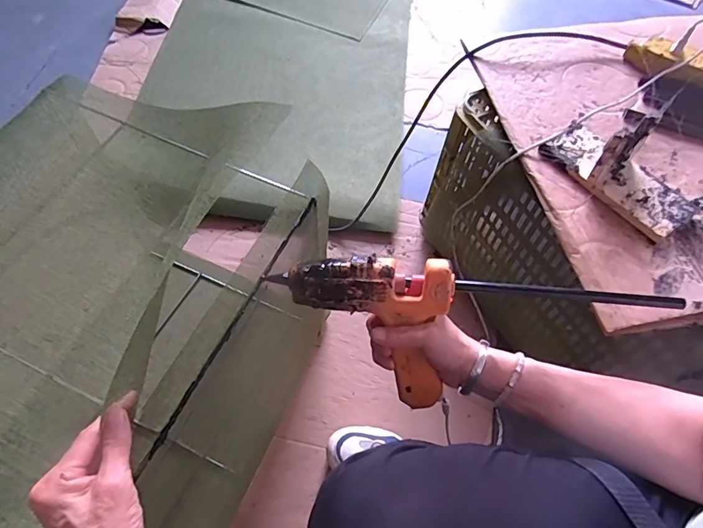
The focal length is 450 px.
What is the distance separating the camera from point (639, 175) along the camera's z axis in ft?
1.999

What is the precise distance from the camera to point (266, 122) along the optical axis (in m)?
0.392

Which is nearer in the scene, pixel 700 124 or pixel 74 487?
pixel 74 487

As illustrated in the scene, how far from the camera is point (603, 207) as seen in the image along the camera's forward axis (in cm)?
58.7

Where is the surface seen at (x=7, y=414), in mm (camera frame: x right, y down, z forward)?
(-294, 129, 386)

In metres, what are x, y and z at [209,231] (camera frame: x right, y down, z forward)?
(-0.300, -0.068, 0.958)

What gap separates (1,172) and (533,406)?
0.618 metres

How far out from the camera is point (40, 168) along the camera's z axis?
51.7 centimetres

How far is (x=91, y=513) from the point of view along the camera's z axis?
30.2 cm

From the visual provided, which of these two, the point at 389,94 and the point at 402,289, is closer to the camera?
the point at 402,289

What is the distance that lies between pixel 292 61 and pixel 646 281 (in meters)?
1.011

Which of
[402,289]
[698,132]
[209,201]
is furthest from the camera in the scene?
[698,132]

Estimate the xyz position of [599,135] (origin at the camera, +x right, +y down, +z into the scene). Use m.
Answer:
(0.356, -0.184, 0.647)

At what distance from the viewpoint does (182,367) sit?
824mm

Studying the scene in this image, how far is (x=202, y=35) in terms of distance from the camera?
47.72 inches

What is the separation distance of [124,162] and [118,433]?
0.325 m

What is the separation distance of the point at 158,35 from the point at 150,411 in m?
1.043

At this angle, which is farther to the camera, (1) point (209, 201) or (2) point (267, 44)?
(2) point (267, 44)

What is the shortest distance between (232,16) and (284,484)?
1.229m

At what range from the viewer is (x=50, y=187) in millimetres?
506

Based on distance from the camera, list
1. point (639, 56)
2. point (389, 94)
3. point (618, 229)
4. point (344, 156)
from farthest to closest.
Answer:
point (389, 94) → point (344, 156) → point (639, 56) → point (618, 229)

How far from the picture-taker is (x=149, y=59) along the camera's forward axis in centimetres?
123.1

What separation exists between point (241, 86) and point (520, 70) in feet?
2.233
